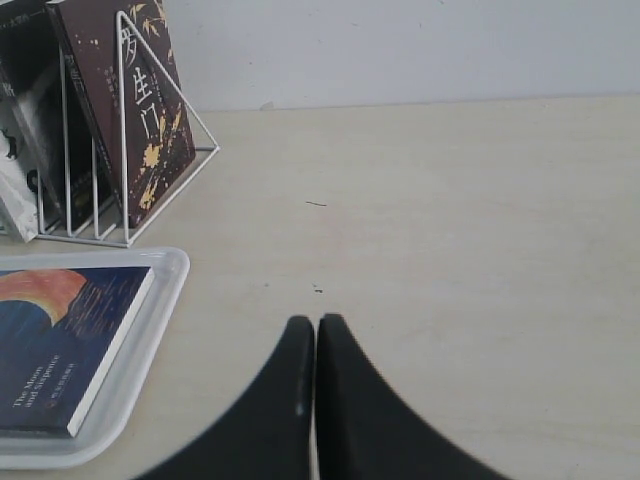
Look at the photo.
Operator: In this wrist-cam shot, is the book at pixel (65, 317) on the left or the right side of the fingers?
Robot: left
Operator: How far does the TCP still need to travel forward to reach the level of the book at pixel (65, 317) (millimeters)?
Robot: 215
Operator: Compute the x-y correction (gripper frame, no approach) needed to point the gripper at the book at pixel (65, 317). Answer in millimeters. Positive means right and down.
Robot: -181, 121
